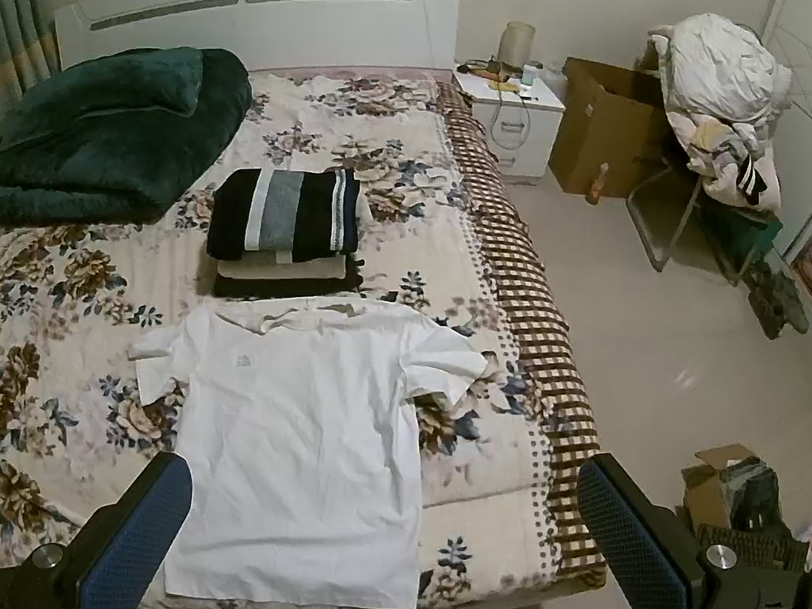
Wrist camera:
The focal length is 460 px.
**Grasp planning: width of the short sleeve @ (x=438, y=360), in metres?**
Maybe 0.161 metres.

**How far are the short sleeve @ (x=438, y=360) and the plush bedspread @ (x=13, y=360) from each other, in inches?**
Looks like 37.1 inches.

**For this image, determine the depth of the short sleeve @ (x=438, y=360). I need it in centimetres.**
Somewhere near 87.9 centimetres.

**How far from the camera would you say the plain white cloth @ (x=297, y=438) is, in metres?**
Roughly 0.781 metres from the viewpoint.

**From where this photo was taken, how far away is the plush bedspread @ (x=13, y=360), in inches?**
About 31.4 inches.

